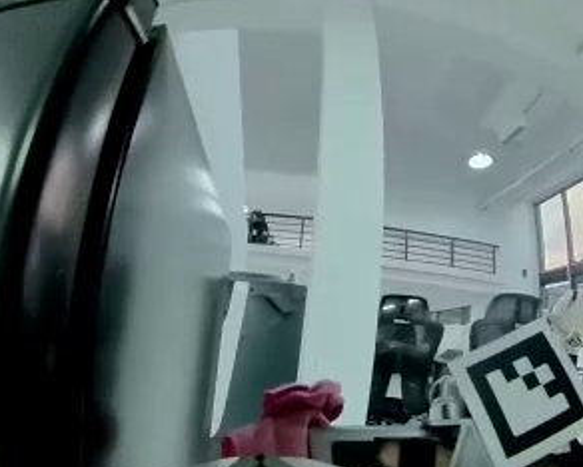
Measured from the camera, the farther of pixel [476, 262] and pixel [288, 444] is pixel [476, 262].
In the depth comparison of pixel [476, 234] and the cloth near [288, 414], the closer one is the cloth near [288, 414].
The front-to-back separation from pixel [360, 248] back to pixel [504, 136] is 413.5 centimeters.
